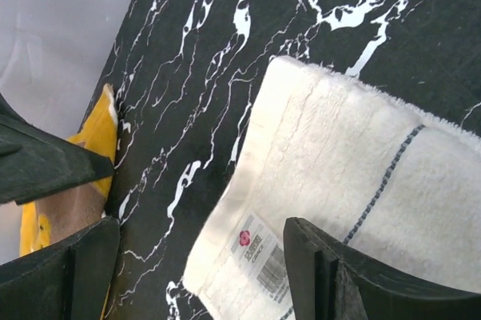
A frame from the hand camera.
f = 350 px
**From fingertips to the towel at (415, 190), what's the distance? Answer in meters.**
0.087 m

